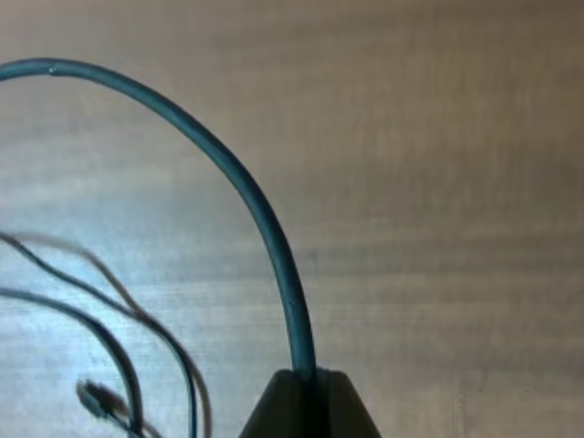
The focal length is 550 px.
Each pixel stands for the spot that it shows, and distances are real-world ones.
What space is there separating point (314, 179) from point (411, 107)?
0.192ft

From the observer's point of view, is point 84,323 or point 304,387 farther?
point 84,323

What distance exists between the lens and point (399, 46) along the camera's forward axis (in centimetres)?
27.4

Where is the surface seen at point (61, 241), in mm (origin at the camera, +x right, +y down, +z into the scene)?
(-128, 12, 314)

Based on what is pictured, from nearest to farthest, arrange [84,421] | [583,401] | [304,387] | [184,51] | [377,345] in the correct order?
1. [304,387]
2. [583,401]
3. [377,345]
4. [84,421]
5. [184,51]

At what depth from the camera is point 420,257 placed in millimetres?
247

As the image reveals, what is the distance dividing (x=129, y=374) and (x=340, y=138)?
15.8 centimetres

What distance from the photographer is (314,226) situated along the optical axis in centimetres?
26.7

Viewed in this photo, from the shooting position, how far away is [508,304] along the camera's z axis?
9.08 inches

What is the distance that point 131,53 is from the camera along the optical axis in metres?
0.330

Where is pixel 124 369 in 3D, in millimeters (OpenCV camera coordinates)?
(-83, 75, 282)

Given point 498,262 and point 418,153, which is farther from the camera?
point 418,153

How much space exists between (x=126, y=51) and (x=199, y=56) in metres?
0.051

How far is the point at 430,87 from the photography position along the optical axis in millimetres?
263

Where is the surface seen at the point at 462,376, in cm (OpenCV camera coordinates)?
(7.2, 6.6, 23.1)

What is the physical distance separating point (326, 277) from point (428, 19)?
0.457 feet

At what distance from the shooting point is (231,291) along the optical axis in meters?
0.273

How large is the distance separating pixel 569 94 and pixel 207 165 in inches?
7.09

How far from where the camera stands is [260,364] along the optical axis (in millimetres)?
260

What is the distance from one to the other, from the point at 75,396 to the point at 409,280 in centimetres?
18.0

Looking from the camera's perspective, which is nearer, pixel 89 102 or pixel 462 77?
pixel 462 77

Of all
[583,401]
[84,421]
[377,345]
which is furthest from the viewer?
[84,421]

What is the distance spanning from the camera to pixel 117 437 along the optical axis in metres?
0.275
